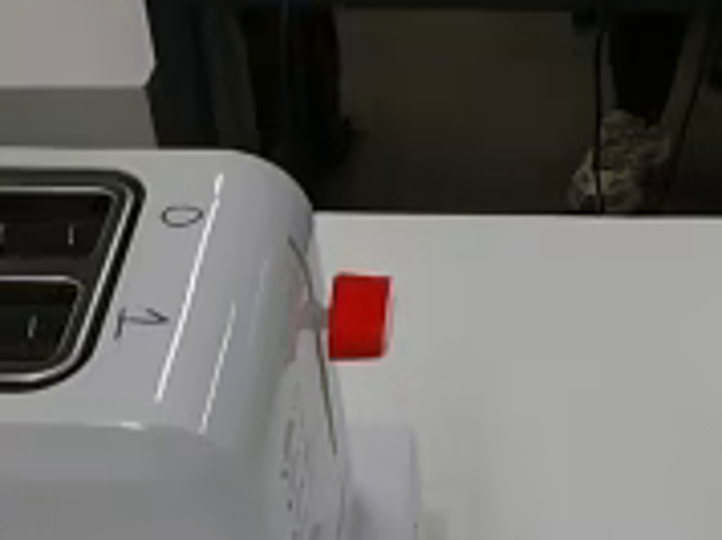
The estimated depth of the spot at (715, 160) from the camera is two hundred thirty-eight centimetres.
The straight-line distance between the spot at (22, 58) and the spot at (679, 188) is one hundred twenty-four centimetres.
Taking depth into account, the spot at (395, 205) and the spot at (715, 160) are sixty centimetres apart.
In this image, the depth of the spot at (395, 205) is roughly two hundred thirty-five centimetres.
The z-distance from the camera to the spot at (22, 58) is one hundred sixty-two centimetres.
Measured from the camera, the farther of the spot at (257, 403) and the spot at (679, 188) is the spot at (679, 188).
